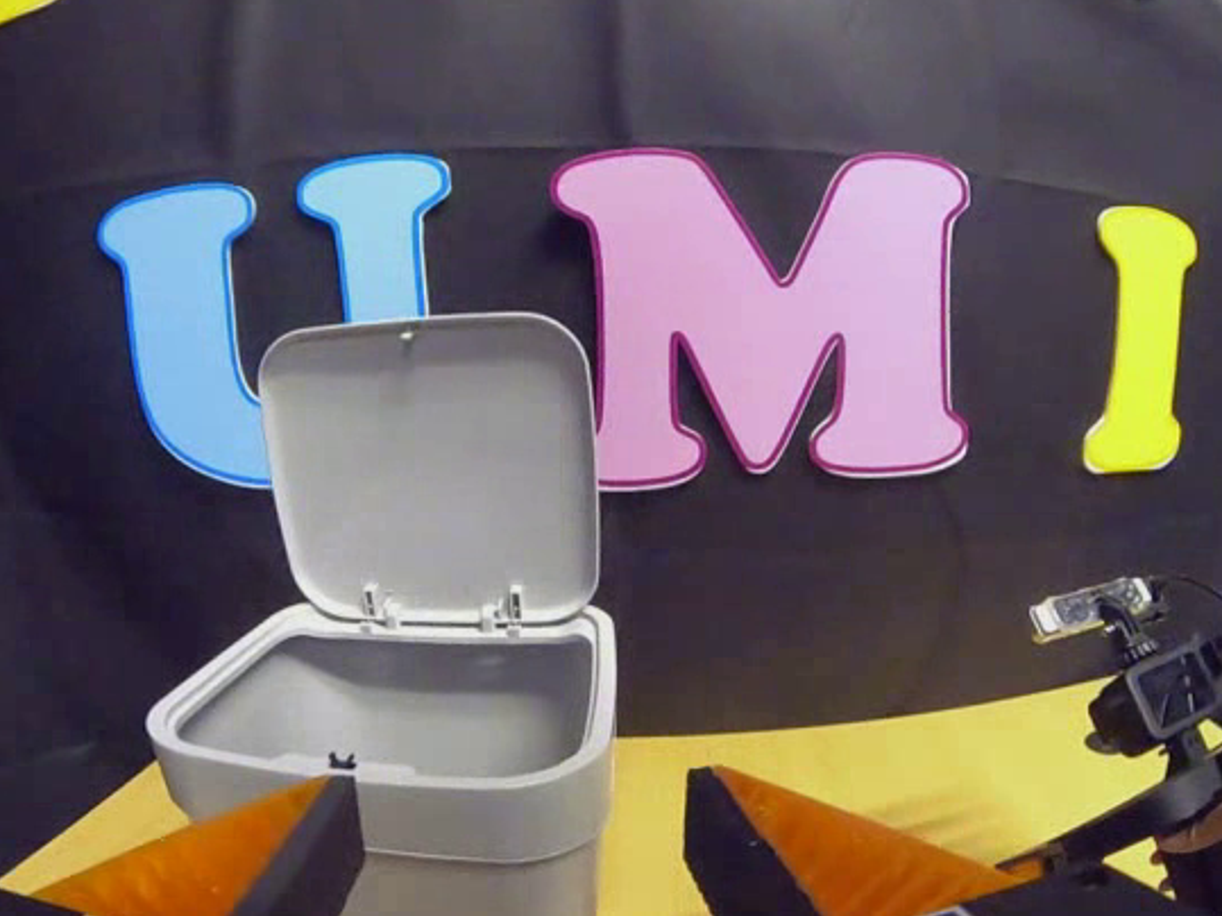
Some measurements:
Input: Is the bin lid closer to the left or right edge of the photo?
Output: left
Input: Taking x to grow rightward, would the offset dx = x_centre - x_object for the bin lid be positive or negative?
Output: positive
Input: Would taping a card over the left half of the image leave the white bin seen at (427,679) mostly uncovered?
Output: no
